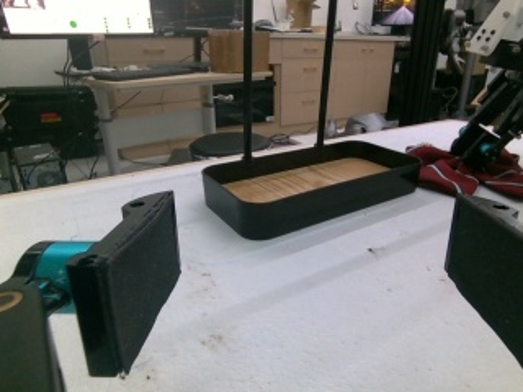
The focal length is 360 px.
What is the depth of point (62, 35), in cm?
137.8
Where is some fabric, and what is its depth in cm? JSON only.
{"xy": [447, 177], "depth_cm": 36.1}
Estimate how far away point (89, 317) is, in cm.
6.5
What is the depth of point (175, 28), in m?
1.729
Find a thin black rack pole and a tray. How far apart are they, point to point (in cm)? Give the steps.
Thin black rack pole: at (322, 124), depth ~ 38.3 cm
Tray: at (286, 204), depth ~ 26.1 cm
Difference in the image plane ~ 9.3 cm
Depth difference = 38.3 - 26.1 = 12.2 cm
Distance = sqrt(difference in the image plane**2 + depth difference**2) = sqrt(9.3**2 + 12.2**2) = 15.3 cm
